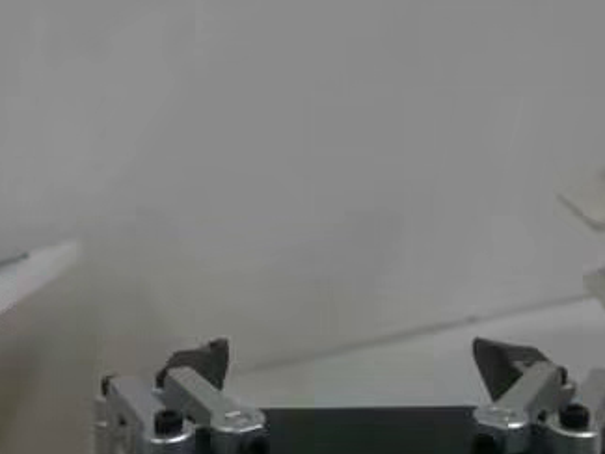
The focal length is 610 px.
1. Work out how far the spot at (x=559, y=159) is from the camera's viewpoint. Use a full sentence.
The spot at (x=559, y=159) appears at a camera distance of 24.7 inches.
2. Estimate the true distance between the spot at (x=505, y=229) and the spot at (x=475, y=188). Use a full sentence.
The distance of the spot at (x=505, y=229) from the spot at (x=475, y=188) is about 2.2 inches.
3. In this image, is the spot at (x=524, y=196) over 52 inches away from the camera? (yes/no)
no
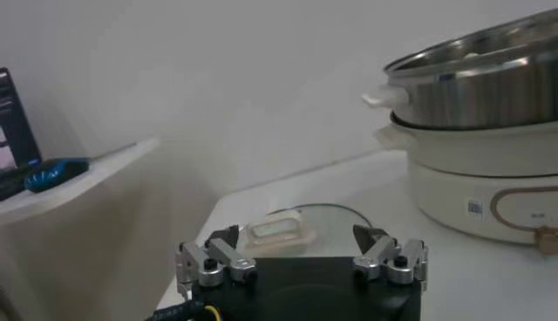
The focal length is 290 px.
4. Work out how far the spot at (x=223, y=136) is from the camera's viewpoint. Use a full sentence.
The spot at (x=223, y=136) appears at a camera distance of 28.8 inches.
5. Estimate the true distance between the spot at (x=289, y=64) and the spot at (x=277, y=68). Use a full sentence.
The distance of the spot at (x=289, y=64) from the spot at (x=277, y=68) is about 1.2 inches.
6. In this image, is the spot at (x=522, y=60) over 4.8 inches away from the camera? (yes/no)
yes
